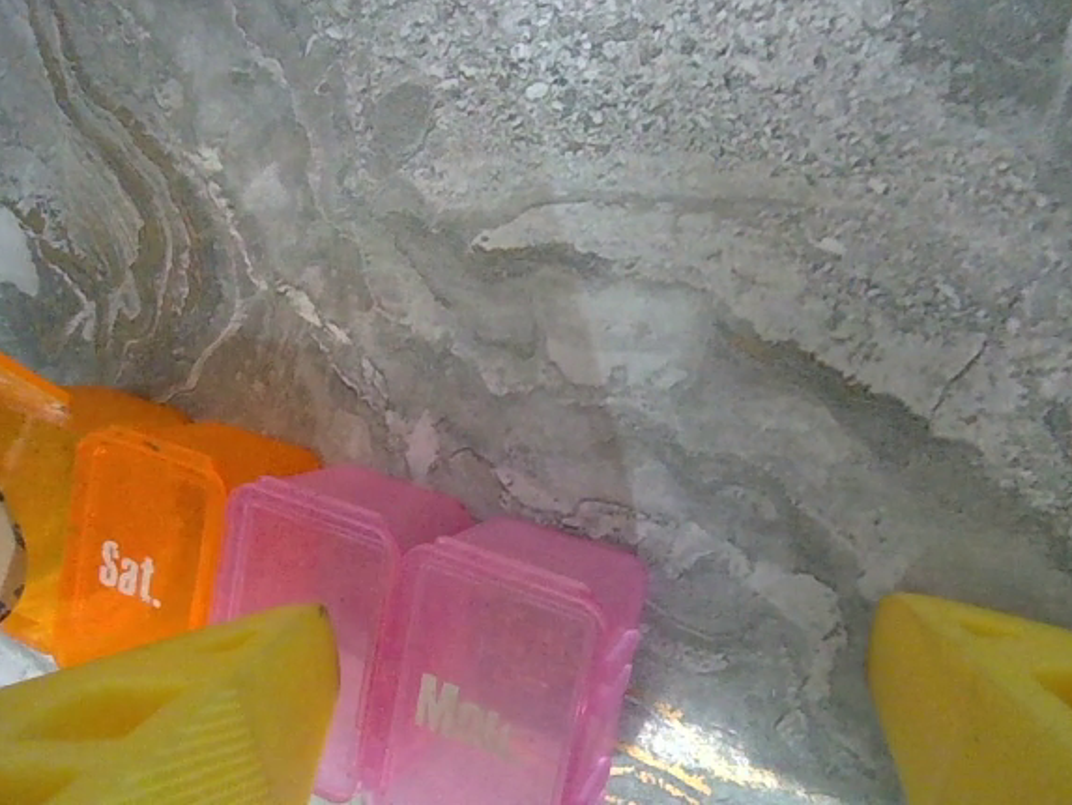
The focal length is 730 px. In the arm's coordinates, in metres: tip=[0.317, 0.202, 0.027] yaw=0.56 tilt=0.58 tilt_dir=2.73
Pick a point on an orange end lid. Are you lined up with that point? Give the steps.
Orange end lid: at (152, 491)
Going straight down, the gripper lands at: (605, 633)
Gap right in the picture ≈ -0.065 m
Gap up in the picture ≈ 0.018 m
Picture right, in the arm's axes = (cos(yaw), sin(yaw)) = (cos(0.56), sin(0.56)) = (0.847, 0.531)
Picture up, in the arm's axes = (-sin(yaw), cos(yaw)) = (-0.531, 0.847)
Move = gap right * picture right + gap up * picture up = -0.065 * (0.847, 0.531) + 0.018 * (-0.531, 0.847) = (-0.065, -0.019) m
New position = tip + move = (0.317, 0.202) + (-0.065, -0.019) = (0.252, 0.183) m
Length of the move = sqrt((-0.065)^2 + (-0.019)^2) = 0.068 m
Lined up (within 0.02 m)? 0.068 >= 0.02, so no
